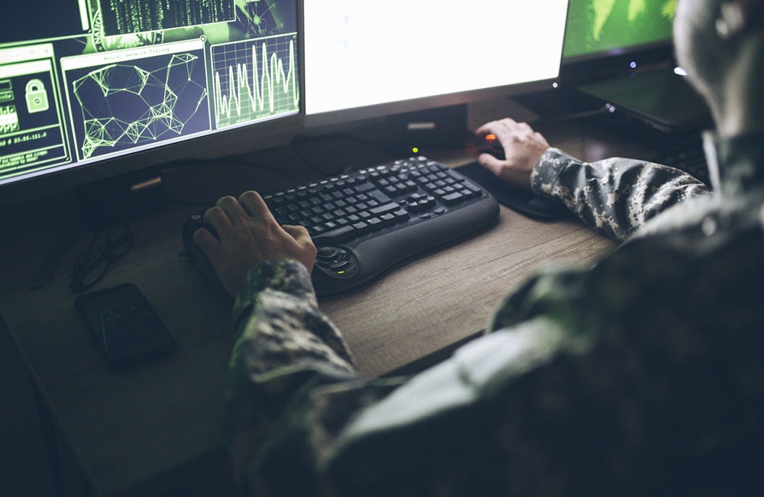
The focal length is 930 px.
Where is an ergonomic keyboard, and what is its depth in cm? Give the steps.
Pixel: (373, 219)
Edges: (187, 253), (492, 198)
Size in the image = √((492 − 187)² + (253 − 198)²) = 310 px
True size ≈ 44.1 cm
Distance from the camera = focal length × true size ÷ size in the image = 930 × 44.1 ÷ 310 = 132.3 cm
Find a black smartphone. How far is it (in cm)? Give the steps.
Pixel: (124, 326)
Edges: (83, 293), (162, 356)
Size in the image = √((162 − 83)² + (356 − 293)²) = 101 px
True size ≈ 12.0 cm
Distance from the camera = focal length × true size ÷ size in the image = 930 × 12.0 ÷ 101 = 110.5 cm
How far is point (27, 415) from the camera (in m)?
1.575
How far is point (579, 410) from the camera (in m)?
0.815
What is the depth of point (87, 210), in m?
1.290
